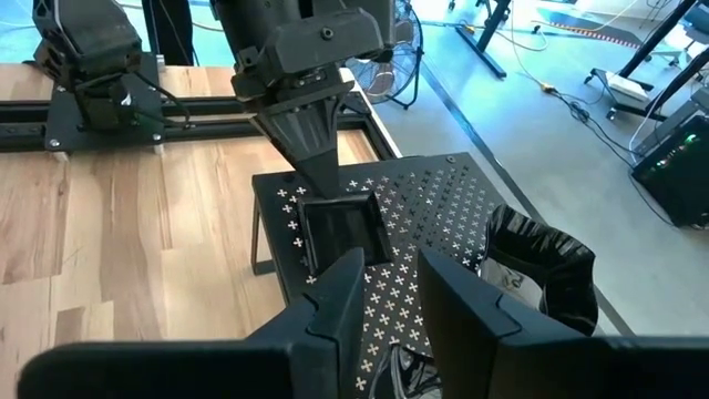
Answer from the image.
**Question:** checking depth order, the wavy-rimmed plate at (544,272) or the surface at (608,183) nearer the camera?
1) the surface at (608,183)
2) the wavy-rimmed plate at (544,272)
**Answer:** 2

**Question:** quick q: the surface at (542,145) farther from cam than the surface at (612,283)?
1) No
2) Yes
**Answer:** 2

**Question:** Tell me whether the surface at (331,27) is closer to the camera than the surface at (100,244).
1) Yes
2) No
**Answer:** 1

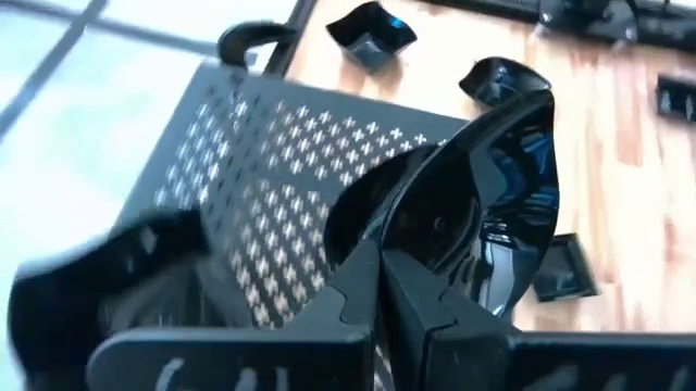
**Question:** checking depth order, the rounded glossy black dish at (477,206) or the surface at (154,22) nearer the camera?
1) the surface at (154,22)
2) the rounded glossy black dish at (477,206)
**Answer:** 2

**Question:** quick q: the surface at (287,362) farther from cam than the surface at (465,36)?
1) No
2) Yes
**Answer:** 1

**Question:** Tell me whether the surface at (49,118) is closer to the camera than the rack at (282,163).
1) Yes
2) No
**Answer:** 2

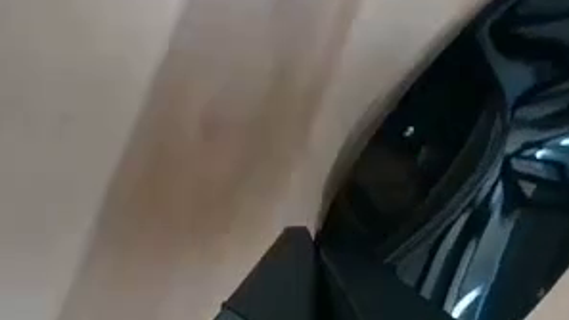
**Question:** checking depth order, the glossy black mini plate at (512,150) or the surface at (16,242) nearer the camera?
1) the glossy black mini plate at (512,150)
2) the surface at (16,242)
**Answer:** 2

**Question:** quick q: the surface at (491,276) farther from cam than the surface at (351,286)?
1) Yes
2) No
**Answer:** 1

